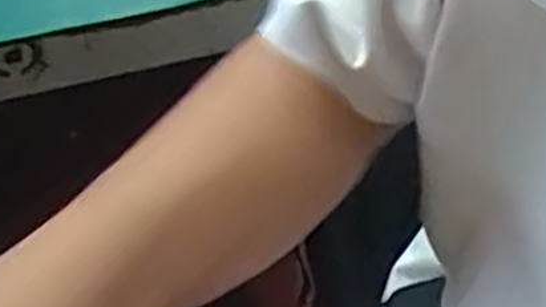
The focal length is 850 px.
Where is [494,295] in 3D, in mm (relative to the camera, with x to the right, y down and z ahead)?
(97, 62, 385)

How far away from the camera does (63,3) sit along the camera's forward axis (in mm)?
568

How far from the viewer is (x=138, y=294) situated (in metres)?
0.264

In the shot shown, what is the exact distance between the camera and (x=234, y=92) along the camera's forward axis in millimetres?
354

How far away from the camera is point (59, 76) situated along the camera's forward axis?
1.811 feet

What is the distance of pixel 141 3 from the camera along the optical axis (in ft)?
1.955

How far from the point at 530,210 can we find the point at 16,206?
395 mm

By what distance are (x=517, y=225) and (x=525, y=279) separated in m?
0.024

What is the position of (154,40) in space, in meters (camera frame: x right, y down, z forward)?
(-0.079, -0.075, 0.560)

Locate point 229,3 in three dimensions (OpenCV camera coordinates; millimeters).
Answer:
(-29, -100, 560)

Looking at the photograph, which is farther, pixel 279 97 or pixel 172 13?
pixel 172 13

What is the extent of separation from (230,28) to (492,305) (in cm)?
27.3

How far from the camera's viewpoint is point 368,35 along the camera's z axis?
13.58 inches

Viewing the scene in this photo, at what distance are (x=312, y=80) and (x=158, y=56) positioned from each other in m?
0.230

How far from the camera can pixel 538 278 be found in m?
0.359

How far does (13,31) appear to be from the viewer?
55.8cm

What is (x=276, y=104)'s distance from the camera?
13.88 inches

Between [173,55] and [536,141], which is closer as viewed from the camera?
[536,141]

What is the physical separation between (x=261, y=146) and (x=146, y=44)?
24.7cm

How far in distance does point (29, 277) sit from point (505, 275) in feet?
0.708
